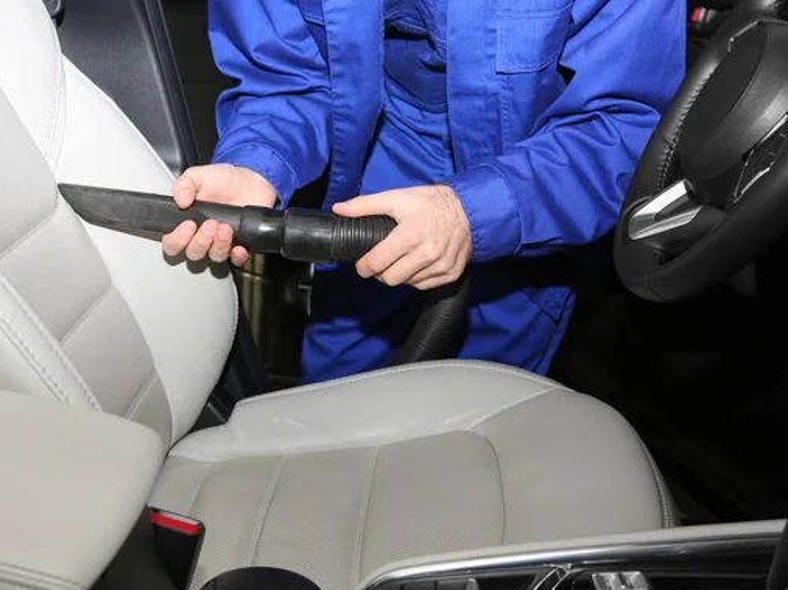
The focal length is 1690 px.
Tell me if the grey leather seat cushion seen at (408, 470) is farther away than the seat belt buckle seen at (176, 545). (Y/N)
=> Y
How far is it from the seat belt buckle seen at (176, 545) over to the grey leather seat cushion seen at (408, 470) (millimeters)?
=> approx 339 millimeters
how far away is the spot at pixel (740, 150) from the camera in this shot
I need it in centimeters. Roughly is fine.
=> Roughly 155 centimeters from the viewpoint.
